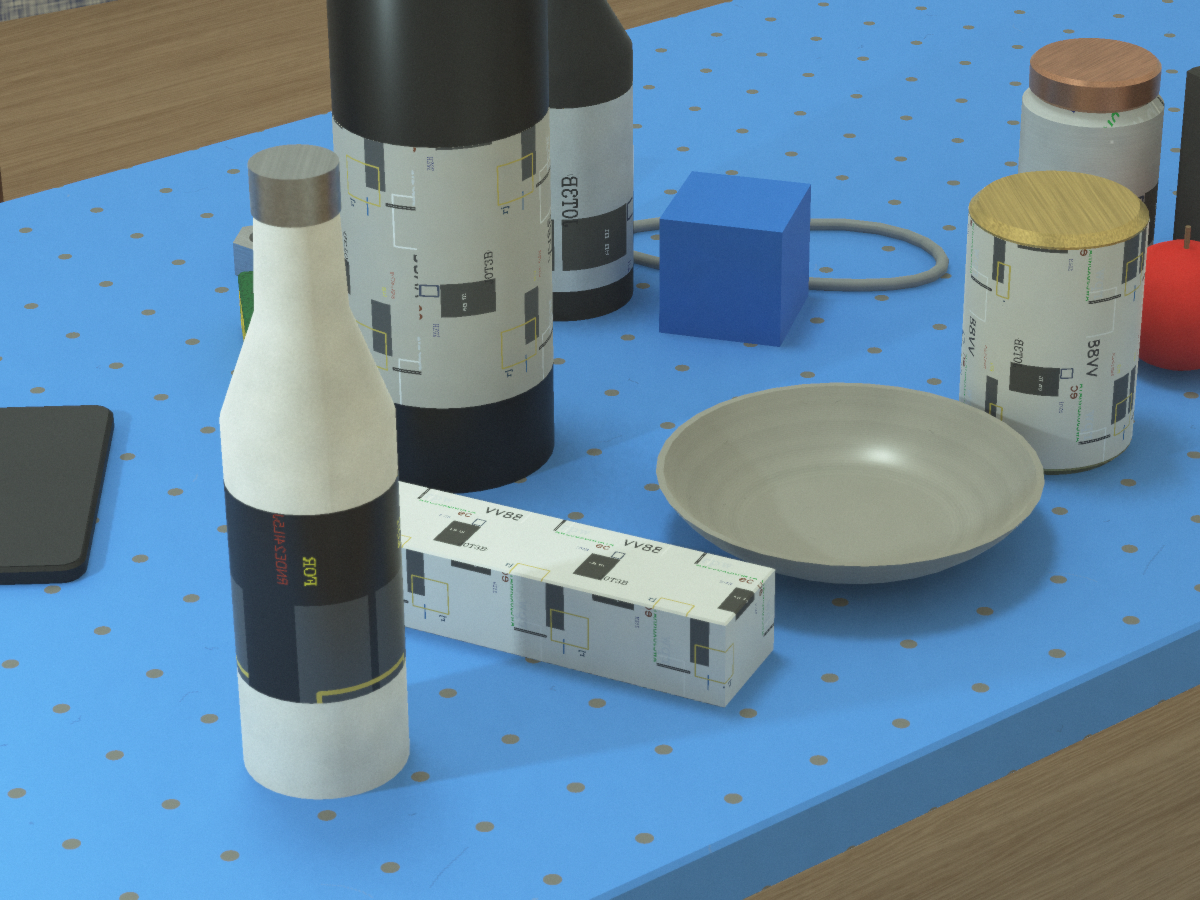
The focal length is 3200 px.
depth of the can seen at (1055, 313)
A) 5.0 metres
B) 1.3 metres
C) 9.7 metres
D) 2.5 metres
B
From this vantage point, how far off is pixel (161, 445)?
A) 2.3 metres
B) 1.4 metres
B
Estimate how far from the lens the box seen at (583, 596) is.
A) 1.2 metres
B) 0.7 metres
A
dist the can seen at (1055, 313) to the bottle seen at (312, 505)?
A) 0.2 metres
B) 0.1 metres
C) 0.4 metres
C
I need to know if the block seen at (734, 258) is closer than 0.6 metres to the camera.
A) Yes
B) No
B
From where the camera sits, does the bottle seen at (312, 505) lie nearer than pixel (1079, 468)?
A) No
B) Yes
B
